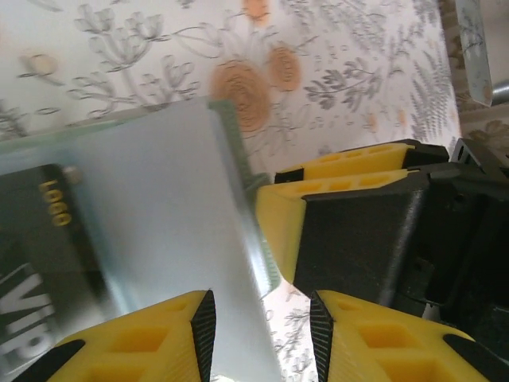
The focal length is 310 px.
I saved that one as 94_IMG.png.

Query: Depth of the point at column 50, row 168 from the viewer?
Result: 10.2 cm or so.
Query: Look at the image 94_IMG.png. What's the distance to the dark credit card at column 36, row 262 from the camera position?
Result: The camera is 9.7 cm from the dark credit card at column 36, row 262.
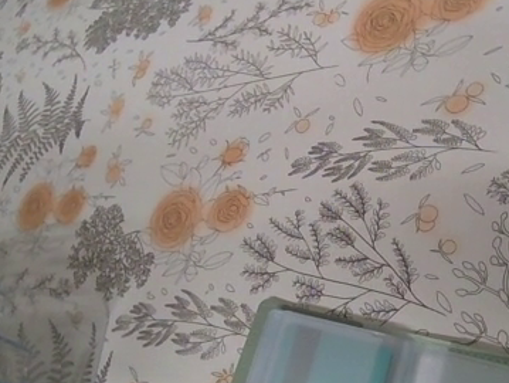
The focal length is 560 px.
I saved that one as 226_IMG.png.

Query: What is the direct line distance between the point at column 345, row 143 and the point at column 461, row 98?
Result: Best guess: 6.5 cm.
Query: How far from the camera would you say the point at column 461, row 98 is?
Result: I'd say 27.3 cm.
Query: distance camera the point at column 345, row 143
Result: 30.2 cm.
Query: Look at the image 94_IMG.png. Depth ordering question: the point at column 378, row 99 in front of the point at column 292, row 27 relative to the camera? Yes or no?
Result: No.
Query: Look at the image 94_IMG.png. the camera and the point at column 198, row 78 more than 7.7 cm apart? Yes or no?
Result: Yes.
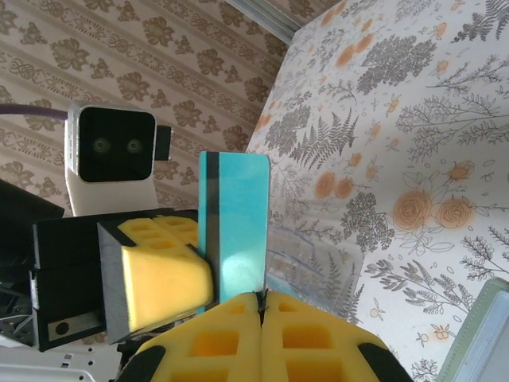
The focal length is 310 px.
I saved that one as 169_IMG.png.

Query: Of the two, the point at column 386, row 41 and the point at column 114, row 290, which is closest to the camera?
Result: I'd say the point at column 114, row 290.
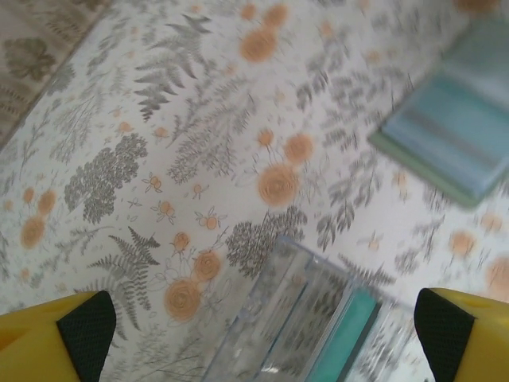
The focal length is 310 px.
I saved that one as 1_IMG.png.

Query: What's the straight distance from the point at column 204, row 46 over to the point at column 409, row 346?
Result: ~38.2 cm
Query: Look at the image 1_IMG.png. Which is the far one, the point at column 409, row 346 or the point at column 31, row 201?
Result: The point at column 31, row 201, I'd say.
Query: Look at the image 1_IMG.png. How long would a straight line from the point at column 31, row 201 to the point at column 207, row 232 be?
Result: It comes to 26.8 cm.
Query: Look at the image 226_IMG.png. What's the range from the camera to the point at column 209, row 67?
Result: Roughly 39.5 cm.
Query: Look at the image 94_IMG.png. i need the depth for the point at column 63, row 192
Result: Maybe 10.3 cm.
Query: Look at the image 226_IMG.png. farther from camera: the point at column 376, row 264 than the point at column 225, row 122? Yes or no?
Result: No.
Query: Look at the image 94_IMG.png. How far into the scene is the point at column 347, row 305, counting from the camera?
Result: Around 7.9 cm.
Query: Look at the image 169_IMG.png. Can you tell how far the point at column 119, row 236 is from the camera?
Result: That's 13.5 cm.
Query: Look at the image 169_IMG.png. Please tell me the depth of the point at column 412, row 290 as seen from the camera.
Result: I'd estimate 26.8 cm.
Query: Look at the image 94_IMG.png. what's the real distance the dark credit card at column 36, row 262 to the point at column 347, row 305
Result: About 9.5 cm apart.
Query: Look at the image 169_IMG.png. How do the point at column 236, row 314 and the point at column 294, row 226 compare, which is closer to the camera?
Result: The point at column 236, row 314 sits closer.
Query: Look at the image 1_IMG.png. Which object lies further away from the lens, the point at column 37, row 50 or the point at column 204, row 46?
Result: The point at column 37, row 50 is further.
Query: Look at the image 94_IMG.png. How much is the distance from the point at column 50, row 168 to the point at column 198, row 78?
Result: Close to 7.7 cm.
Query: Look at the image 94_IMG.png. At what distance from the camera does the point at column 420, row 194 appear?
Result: Roughly 8.8 cm from the viewpoint.
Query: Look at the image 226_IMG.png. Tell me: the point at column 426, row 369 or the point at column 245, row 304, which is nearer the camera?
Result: The point at column 426, row 369 is closer to the camera.
